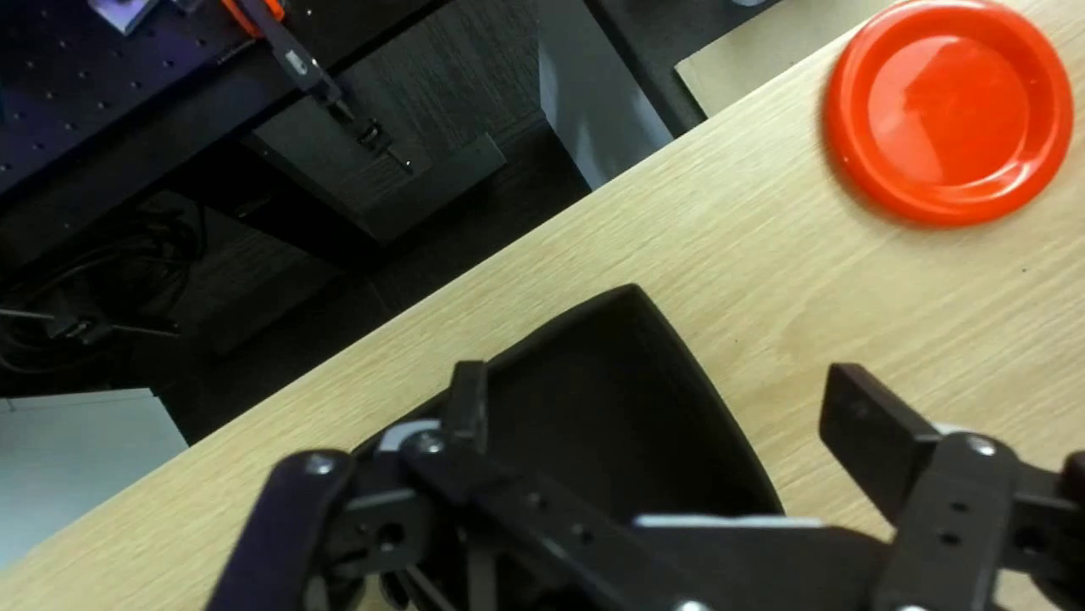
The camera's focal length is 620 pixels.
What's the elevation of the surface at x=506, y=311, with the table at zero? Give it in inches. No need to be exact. 0
